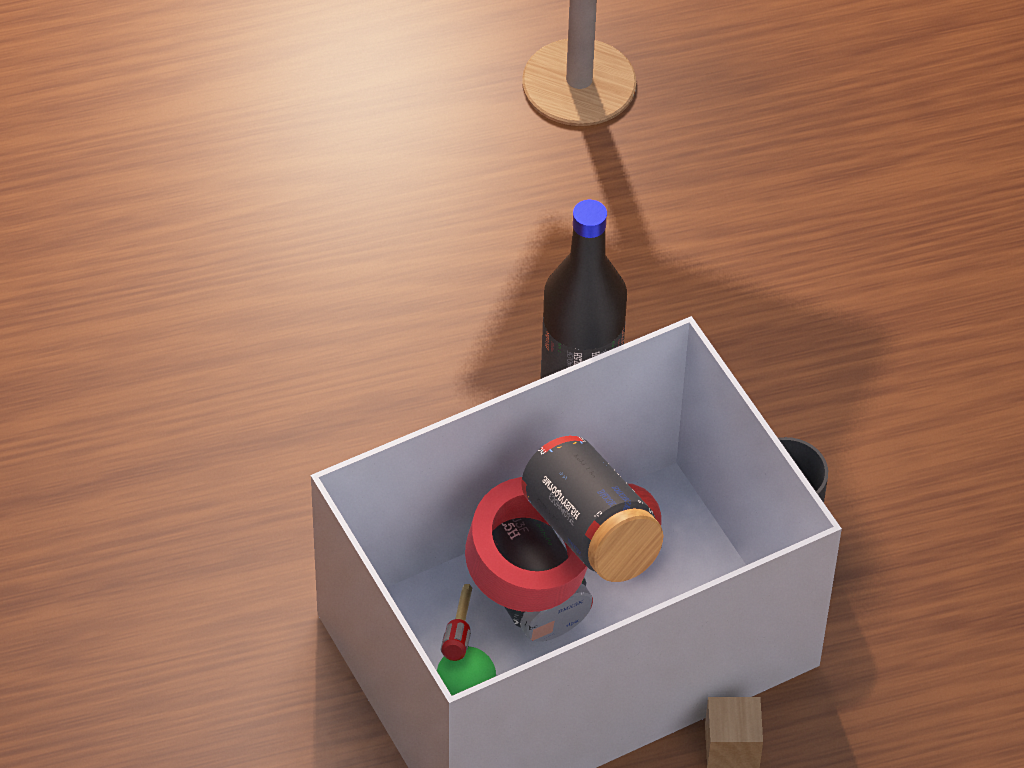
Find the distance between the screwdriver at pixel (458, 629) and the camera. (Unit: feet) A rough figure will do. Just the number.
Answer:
10
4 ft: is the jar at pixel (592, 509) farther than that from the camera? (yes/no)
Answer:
yes
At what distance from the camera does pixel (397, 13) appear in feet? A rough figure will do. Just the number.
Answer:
12
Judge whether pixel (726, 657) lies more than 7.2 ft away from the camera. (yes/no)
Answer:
yes
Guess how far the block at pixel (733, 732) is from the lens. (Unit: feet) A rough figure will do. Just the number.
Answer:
10
